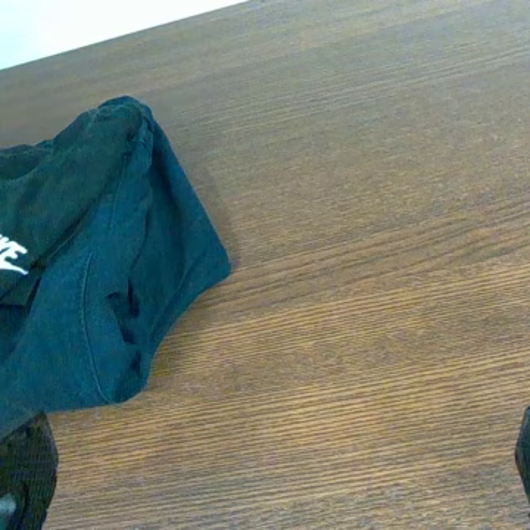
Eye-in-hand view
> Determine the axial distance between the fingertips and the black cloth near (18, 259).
About 151 millimeters along the axis.
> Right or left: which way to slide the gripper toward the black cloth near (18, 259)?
Going by the photo, left.
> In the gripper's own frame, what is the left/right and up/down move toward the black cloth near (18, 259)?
Shift 140 millimeters to the left and 33 millimeters down.
